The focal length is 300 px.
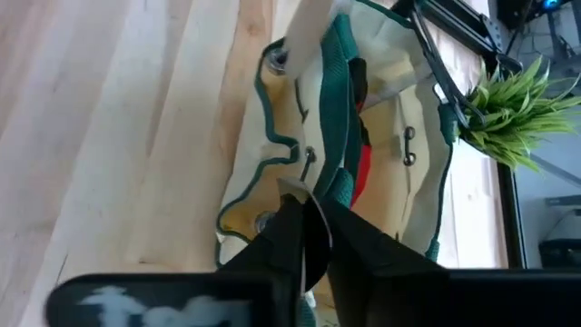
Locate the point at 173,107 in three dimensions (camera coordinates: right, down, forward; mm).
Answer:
(-99, -48, 255)

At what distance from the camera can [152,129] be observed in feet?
0.796

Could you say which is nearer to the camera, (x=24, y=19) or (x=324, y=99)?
(x=324, y=99)

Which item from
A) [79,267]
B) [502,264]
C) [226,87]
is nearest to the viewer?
[79,267]

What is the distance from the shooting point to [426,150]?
0.201m

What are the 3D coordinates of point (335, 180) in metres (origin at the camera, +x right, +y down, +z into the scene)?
(0.020, 0.007, 0.128)

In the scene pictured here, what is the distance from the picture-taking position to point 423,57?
19.8 cm

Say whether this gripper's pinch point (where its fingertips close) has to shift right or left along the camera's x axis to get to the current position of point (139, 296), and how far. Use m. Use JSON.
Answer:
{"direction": "left", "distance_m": 0.028}

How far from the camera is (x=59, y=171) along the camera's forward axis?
0.205 metres

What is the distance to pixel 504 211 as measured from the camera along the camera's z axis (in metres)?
0.488

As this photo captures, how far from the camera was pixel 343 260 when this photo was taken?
78 mm

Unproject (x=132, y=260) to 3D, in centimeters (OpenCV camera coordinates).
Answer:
(-11.5, 7.1, 21.6)

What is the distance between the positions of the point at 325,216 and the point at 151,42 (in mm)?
244

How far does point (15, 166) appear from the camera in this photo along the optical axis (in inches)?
7.65

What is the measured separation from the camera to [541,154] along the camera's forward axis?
8.476 ft

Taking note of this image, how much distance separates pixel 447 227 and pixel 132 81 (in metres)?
0.415

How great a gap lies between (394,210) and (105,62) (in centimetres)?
24.7

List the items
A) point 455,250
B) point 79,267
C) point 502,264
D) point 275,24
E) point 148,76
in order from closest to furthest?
point 79,267
point 148,76
point 275,24
point 455,250
point 502,264

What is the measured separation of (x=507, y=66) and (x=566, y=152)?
3245mm

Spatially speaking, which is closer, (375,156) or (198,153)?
(375,156)

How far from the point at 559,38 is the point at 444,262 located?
3259 mm

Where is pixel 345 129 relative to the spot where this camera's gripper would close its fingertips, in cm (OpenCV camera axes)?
(1.5, -3.4, 2.7)

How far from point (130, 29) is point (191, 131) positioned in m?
0.099

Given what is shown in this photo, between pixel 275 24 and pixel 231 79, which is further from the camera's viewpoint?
pixel 275 24

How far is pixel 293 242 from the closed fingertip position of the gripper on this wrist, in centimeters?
3.9

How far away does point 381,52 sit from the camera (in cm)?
21.1

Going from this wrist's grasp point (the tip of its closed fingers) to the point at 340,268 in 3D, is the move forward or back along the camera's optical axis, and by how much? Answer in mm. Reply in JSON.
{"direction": "back", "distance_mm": 29}
